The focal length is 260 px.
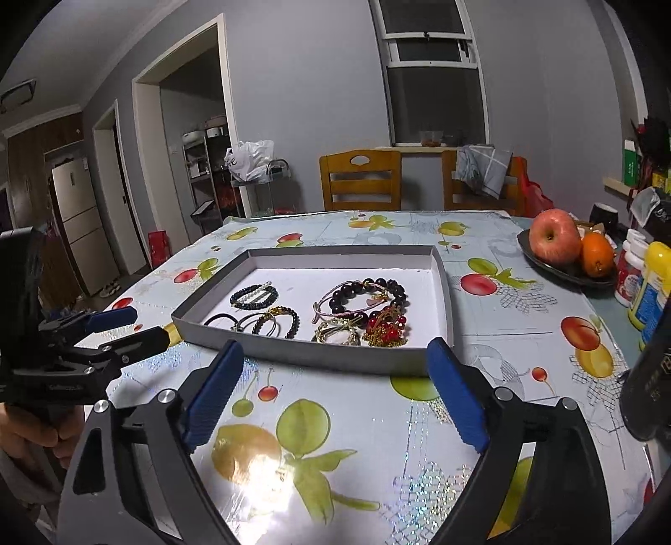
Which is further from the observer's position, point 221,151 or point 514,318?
point 221,151

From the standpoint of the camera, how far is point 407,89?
3.524ft

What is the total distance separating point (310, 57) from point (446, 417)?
5.113 feet

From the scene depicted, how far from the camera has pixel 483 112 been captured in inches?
39.20

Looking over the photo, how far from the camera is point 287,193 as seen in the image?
148.3cm

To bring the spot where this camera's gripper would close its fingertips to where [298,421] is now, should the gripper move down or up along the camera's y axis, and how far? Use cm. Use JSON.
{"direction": "down", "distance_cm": 7.6}

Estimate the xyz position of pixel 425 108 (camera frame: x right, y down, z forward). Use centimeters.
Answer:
(49.2, -88.4, 110.2)

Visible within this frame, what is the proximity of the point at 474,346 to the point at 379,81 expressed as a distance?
1322mm

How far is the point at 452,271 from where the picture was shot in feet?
1.121

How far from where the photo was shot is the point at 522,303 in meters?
0.251

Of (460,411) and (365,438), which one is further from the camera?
(365,438)

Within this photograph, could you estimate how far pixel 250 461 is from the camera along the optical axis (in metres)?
0.142

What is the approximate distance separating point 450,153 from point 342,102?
2.011 feet

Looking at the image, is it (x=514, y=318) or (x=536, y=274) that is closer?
(x=514, y=318)

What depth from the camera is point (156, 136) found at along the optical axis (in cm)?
177.3

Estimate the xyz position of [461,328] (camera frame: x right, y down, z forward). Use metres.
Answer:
(0.133, 0.055, 0.239)

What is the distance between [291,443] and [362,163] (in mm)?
1243

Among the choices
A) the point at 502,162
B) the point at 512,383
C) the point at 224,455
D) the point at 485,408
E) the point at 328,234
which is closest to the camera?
the point at 485,408

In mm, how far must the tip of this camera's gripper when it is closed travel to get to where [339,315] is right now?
141

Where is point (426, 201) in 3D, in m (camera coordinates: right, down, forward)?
(0.498, -0.387, 1.264)

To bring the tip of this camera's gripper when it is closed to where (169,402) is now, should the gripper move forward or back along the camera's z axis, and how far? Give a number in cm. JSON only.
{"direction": "back", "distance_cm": 6.5}

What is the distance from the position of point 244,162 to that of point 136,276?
2.532 meters

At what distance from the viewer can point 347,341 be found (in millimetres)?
242

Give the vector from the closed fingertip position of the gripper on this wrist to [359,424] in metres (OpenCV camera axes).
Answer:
(0.019, 0.073, 0.038)

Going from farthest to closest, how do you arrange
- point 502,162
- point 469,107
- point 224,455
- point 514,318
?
point 469,107, point 502,162, point 514,318, point 224,455

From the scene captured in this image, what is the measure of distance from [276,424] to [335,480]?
0.214ft

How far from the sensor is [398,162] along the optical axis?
107.5cm
